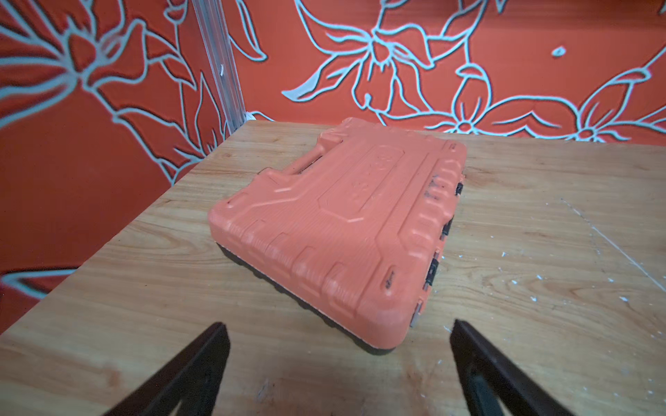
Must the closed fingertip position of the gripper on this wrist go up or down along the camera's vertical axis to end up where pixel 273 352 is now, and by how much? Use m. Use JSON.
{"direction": "down", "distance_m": 0.055}

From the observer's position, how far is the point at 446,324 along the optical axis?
0.618 feet

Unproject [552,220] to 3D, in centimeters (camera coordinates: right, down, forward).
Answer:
(25.9, 2.2, 27.9)

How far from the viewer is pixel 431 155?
0.278 m

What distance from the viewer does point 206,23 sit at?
1.336 ft

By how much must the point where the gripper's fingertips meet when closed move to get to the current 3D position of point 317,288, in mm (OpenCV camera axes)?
(-13, 4, 60)

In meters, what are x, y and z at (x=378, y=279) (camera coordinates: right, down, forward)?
(0.028, 0.049, 0.154)

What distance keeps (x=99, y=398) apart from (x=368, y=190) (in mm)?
241

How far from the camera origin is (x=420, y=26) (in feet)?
1.280

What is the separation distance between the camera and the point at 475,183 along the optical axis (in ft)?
1.106

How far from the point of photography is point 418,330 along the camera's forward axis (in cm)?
18.5

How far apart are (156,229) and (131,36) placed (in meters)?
0.235

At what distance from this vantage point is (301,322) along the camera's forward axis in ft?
0.624

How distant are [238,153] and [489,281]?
401mm

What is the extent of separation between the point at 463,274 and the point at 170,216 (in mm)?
338

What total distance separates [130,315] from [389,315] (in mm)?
215

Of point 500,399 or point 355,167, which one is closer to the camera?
point 500,399

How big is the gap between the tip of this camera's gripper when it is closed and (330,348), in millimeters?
96

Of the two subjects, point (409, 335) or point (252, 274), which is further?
point (252, 274)

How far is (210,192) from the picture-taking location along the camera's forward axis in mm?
326

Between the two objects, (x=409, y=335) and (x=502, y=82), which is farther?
(x=502, y=82)

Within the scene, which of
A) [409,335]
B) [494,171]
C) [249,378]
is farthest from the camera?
[494,171]

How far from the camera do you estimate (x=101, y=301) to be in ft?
0.673

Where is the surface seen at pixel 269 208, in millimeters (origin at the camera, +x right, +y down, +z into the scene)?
(-60, 6, 208)

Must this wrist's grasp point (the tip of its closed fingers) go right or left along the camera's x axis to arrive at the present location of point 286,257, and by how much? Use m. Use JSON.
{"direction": "left", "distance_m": 0.037}

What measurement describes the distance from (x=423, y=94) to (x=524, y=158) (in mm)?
202

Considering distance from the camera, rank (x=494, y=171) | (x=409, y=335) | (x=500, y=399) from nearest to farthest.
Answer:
(x=500, y=399) → (x=409, y=335) → (x=494, y=171)
